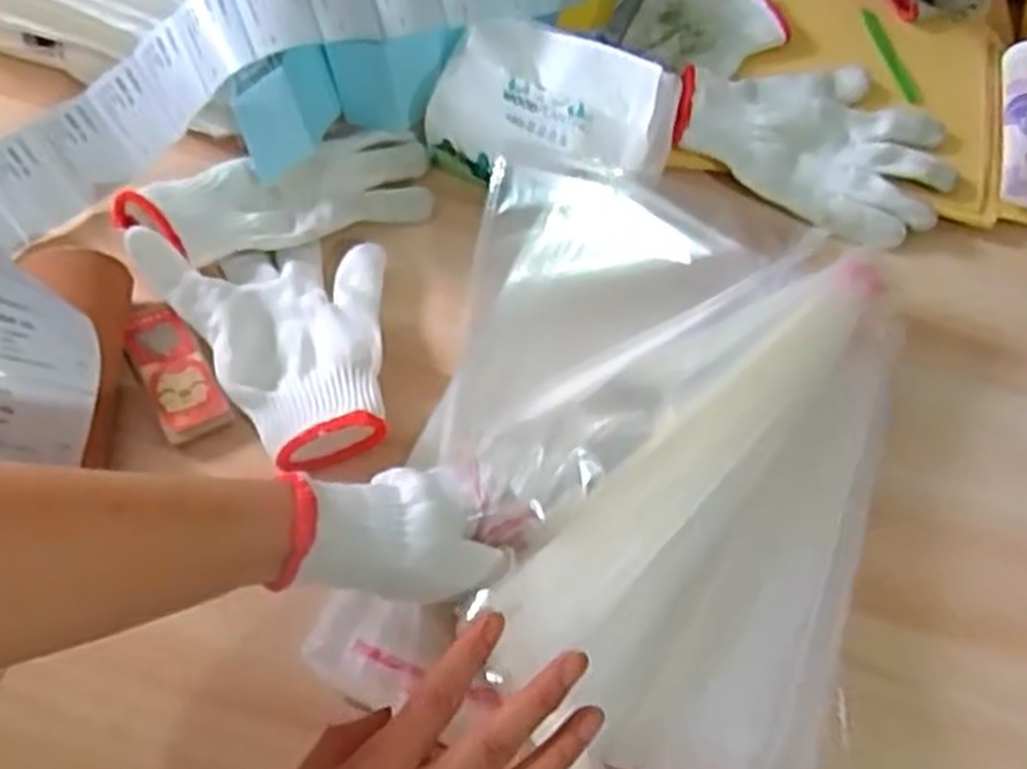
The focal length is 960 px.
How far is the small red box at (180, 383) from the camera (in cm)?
55.7
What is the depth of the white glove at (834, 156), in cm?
67.9
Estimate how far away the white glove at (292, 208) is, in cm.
60.6
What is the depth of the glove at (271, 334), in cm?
54.8
